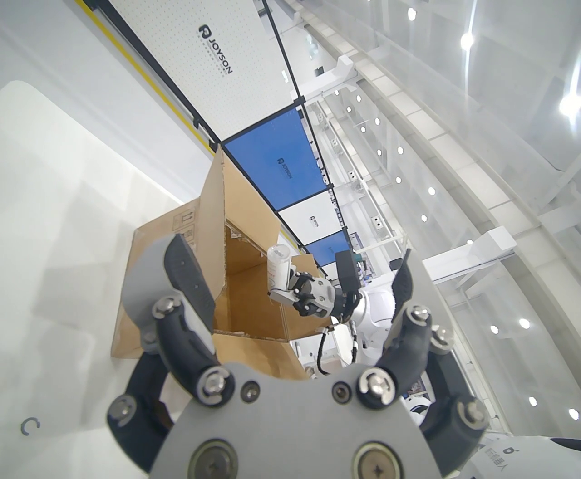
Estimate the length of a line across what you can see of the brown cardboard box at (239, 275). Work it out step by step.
Real span ≈ 39.7 cm
Opposite edges: (174, 209), (300, 337)
Span in pixels = sqrt((300 - 174)^2 + (337 - 209)^2) = 180 px
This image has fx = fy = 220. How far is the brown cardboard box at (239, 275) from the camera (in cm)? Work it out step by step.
Distance = focal length * real span / span in pixels = 220 * 39.7 / 180 = 48.5 cm
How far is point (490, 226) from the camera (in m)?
4.851
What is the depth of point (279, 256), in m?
0.367
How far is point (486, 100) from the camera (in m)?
4.179
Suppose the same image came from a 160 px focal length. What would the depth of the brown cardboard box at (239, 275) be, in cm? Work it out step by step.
Distance = focal length * real span / span in pixels = 160 * 39.7 / 180 = 35.3 cm
